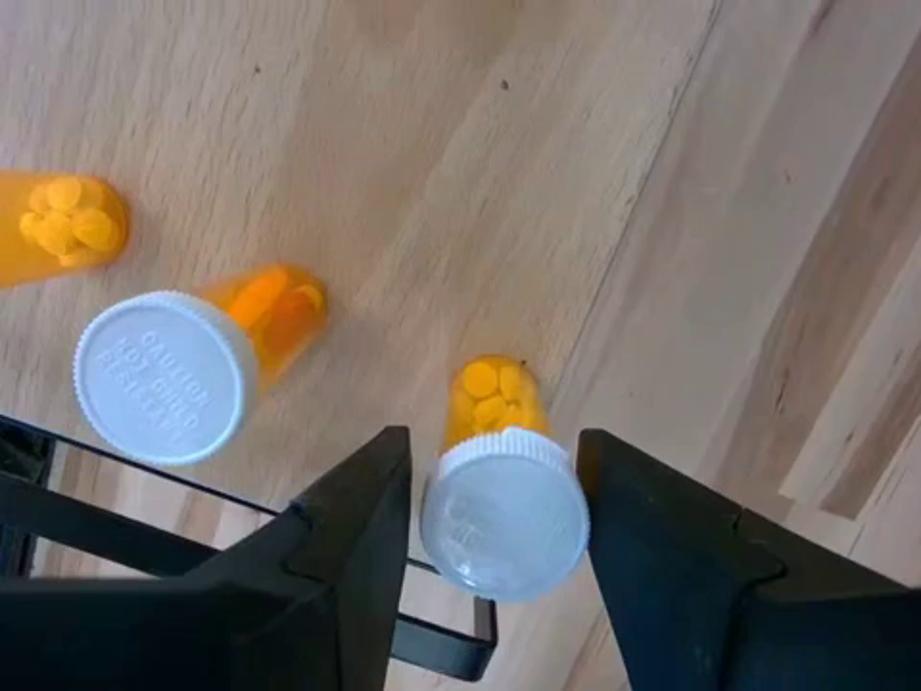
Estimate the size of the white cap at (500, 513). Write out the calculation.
True size ≈ 2.6 cm
Opposite edges: (471, 440), (534, 595)
Size in the image = √((534 - 471)² + (595 - 440)²) = 167 px
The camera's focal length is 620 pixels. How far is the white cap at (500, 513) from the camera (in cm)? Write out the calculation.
Depth = focal length × true size / size in the image = 620 × 2.6 / 167 = 9.7 cm
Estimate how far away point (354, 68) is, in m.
0.136
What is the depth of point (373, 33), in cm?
13.4
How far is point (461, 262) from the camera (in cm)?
14.6
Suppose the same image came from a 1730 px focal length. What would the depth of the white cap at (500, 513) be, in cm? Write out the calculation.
Depth = focal length × true size / size in the image = 1730 × 2.6 / 167 = 26.9 cm
